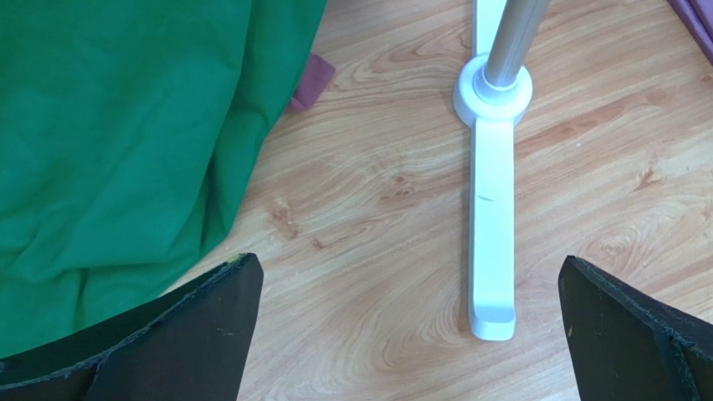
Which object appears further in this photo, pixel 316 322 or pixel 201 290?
pixel 316 322

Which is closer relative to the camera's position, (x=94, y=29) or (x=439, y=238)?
(x=94, y=29)

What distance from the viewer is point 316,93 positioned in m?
0.43

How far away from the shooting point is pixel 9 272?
0.36 m

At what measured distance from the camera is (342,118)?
0.42m

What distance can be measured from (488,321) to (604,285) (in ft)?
0.81

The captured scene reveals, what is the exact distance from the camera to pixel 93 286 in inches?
14.49

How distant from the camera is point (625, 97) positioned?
0.42 metres

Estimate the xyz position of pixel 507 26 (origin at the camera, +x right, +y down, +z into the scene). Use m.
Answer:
(0.092, -0.105, 0.318)

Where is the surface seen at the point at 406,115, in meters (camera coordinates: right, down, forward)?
(0.041, -0.067, 0.423)

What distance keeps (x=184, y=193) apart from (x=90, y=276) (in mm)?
93

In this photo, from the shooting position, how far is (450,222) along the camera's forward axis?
0.40 m

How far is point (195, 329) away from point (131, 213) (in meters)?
0.25

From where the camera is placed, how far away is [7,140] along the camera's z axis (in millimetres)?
325

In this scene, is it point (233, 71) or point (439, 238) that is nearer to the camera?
point (233, 71)

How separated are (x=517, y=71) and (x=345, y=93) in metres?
0.14

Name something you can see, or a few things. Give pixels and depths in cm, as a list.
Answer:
- green shirt (63, 85): 30.6 cm

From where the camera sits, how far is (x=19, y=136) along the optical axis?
0.32m
